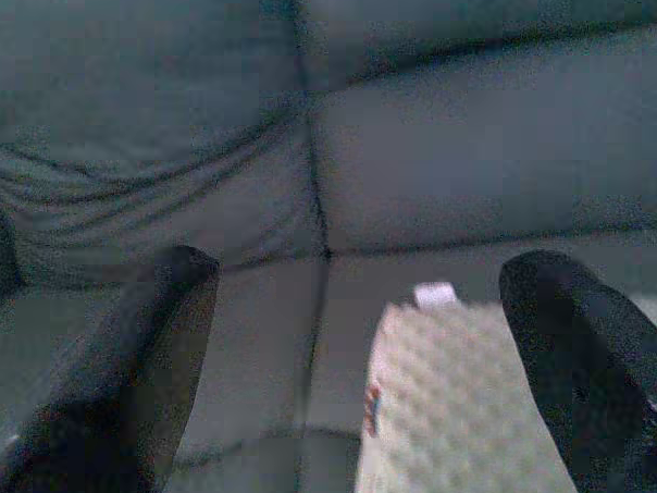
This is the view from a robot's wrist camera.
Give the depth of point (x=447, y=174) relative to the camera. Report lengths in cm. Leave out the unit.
59.5
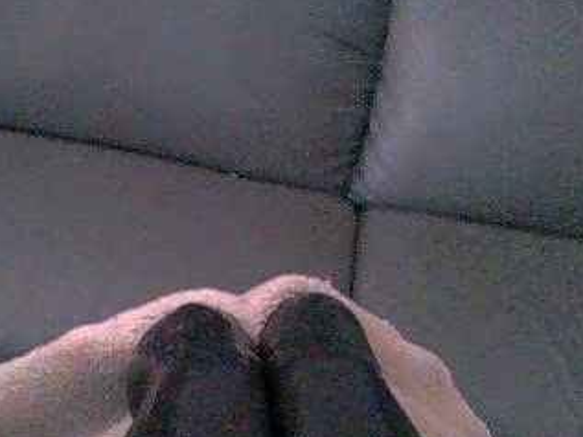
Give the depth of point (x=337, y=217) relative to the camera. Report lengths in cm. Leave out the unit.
71.7
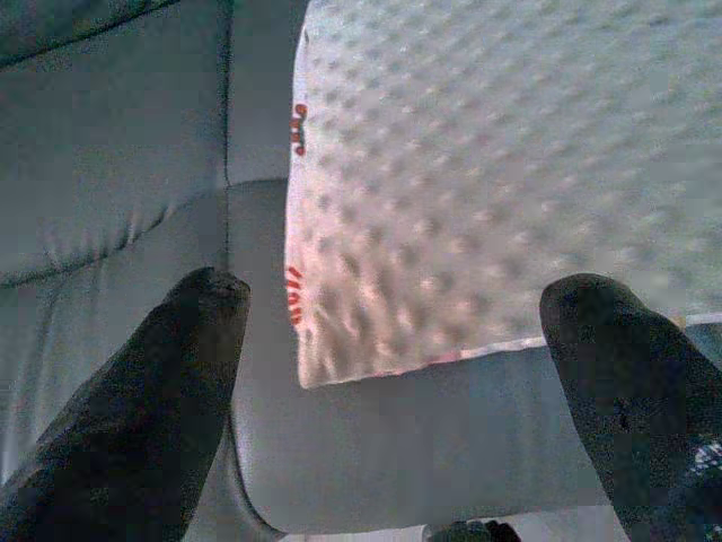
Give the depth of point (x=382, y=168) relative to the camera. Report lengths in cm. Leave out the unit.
20.5
